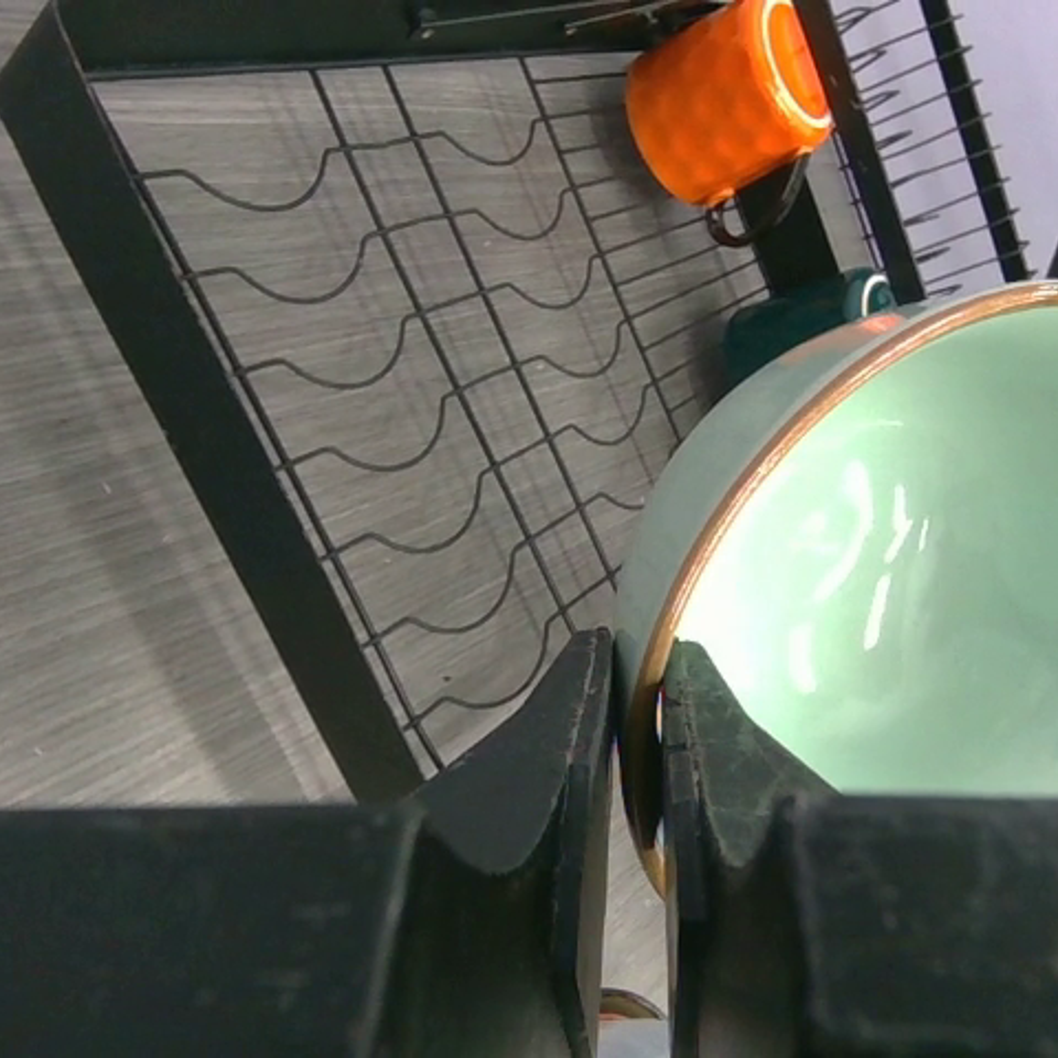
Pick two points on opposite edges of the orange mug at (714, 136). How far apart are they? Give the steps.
True span ≈ 9.9 cm
Edges: (650, 171), (819, 80)
Apparent span = √((819 - 650)² + (171 - 80)²) = 192 px
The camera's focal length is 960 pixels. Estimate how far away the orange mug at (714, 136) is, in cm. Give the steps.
Depth = focal length × true span / apparent span = 960 × 9.9 / 192 = 49.5 cm
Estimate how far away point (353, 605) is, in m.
0.357
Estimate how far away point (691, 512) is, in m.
0.125
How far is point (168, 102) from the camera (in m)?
0.345
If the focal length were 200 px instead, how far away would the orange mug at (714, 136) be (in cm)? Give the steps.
Depth = focal length × true span / apparent span = 200 × 9.9 / 192 = 10.3 cm
